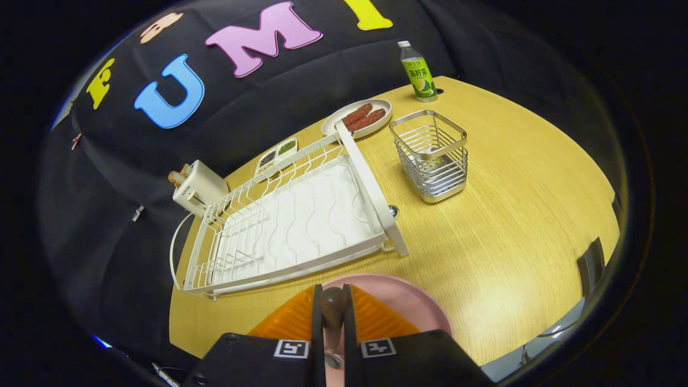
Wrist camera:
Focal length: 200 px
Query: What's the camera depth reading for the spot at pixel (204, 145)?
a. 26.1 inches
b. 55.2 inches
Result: a
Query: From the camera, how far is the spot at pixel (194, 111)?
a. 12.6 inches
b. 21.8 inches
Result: b
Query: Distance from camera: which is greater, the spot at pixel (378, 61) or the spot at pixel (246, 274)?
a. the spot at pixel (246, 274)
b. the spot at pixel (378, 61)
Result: b
